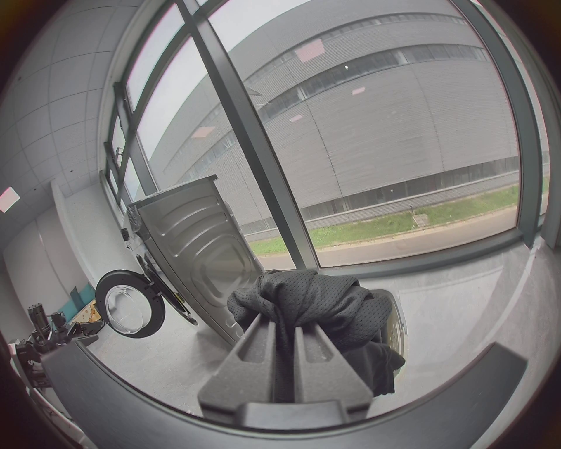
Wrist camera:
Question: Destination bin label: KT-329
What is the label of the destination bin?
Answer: The destination bin is labelled KT-329.

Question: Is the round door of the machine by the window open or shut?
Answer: The round door is open.

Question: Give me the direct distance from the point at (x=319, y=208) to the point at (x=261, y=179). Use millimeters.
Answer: 353

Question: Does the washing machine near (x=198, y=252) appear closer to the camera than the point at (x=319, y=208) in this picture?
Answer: yes

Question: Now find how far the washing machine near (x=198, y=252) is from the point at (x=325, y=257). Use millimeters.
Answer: 743

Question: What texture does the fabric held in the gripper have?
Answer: A fine, dotted mesh

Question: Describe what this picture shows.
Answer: A gripper holds a dark cloth in a room with a grey washing machine, its round door open, beside large windows facing a grey building.

